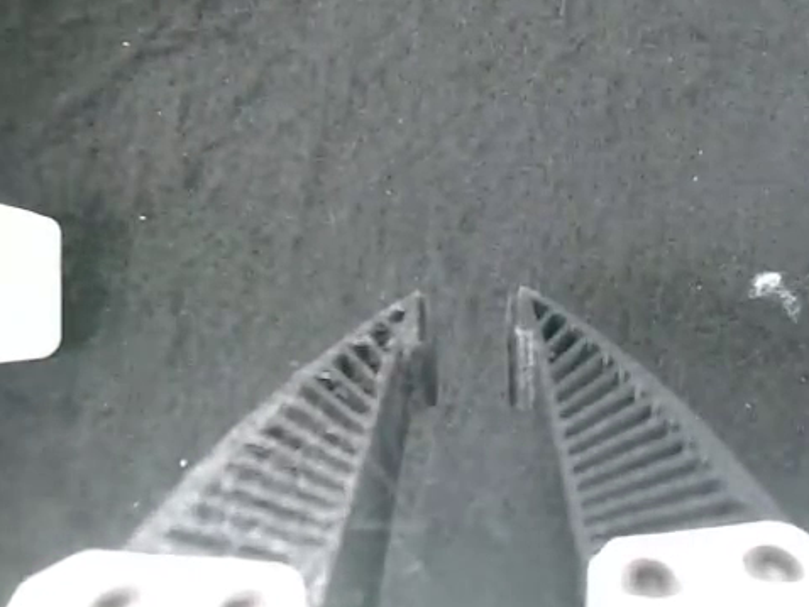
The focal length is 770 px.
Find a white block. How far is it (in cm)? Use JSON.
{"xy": [7, 279], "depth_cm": 14.7}
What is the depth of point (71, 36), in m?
0.178
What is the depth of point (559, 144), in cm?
17.1
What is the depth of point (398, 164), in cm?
17.0
